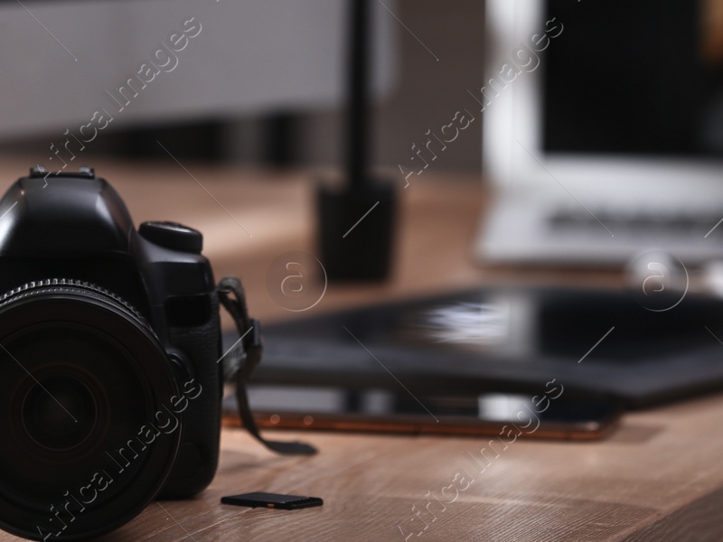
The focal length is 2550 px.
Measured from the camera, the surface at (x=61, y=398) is 0.854 m away.
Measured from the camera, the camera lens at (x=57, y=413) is 0.853 m away.
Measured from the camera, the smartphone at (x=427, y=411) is 1.001 m away.
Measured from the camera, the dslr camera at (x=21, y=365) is 0.848 m away.
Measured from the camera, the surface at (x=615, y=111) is 1.427 m away.
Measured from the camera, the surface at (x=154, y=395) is 0.839 m away.
